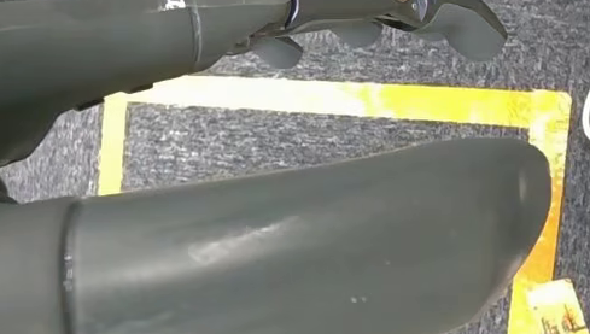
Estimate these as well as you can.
Question: Can you see whether the spot at [589, 119] or the spot at [293, 153] is farther from the camera?
Answer: The spot at [293, 153]

Question: I'd like the distance from the camera to the loose card at [560, 318]. Answer in meters.
Answer: 0.604 m

Question: Ranking the spot at [60, 175] and the spot at [579, 75] by distance from the camera, which comes out farther?
Answer: The spot at [60, 175]

